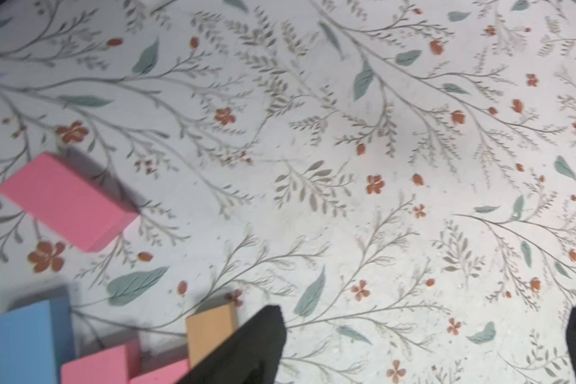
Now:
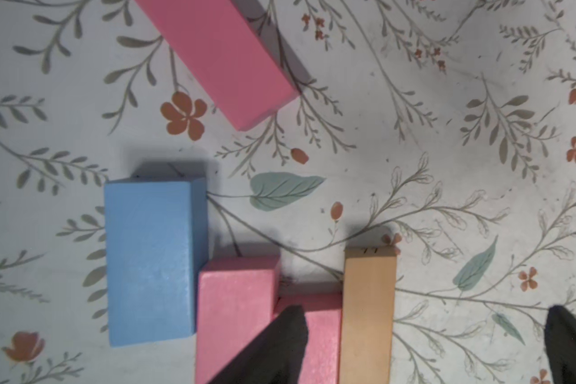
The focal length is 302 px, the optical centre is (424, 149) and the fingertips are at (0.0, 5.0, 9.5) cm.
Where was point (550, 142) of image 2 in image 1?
[350, 185]
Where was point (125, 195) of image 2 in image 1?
out of view
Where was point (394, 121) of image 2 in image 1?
[219, 209]
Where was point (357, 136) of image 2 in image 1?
[190, 228]
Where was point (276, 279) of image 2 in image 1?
[133, 354]
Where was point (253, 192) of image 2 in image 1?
[109, 294]
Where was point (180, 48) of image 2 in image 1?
[37, 212]
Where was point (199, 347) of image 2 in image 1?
out of view
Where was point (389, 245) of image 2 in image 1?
[232, 300]
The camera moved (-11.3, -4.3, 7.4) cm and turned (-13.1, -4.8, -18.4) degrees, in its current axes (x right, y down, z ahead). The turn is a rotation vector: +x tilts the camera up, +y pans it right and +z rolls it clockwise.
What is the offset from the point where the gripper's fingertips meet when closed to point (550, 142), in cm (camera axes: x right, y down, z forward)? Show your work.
Match in image 1: (350, 185)
Lens distortion: small
Corrected for the turn = (350, 185) rotated by (13.1, 4.8, 18.4) degrees = (379, 96)
Disparity in x = 379 − 550 = -171 px
Pixels from centre = 379 − 424 = -45 px
Depth = (focal length × move right − pixels from centre × move ahead) / disparity = (302 × (-11.3) − (-45) × 7.4) / (-171) = (-3412.6 − (-333)) / (-171) = -3079.6 / (-171) = 18.0 cm
Right of the camera = (x − centre x) × depth / focal length = (550 − 424) × 18.0 / 302 = 7.5 cm
Down from the camera = (y − centre y) × depth / focal length = (142 − 149) × 18.0 / 302 = -0.4 cm
From the fingertips = (right, down, depth) − fingertips = (7.5, -0.4, 18.0) − (0.0, 5.0, 9.5) = (7.5, -5.4, 8.5) cm
Is that point where the fingertips would close? no
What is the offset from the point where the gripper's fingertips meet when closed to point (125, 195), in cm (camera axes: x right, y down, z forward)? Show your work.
Match in image 1: out of view, so can't triangulate
Depth ≈ 11.4 cm
Right of the camera = (x − centre x) × depth / focal length = (125 − 424) × 11.4 / 302 = -11.3 cm
Down from the camera = (y − centre y) × depth / focal length = (195 − 149) × 11.4 / 302 = 1.7 cm
From the fingertips = (right, down, depth) − fingertips = (-11.3, 1.7, 11.4) − (0.0, 5.0, 9.5) = (-11.3, -3.3, 1.9) cm
Is that point where the fingertips would close? no
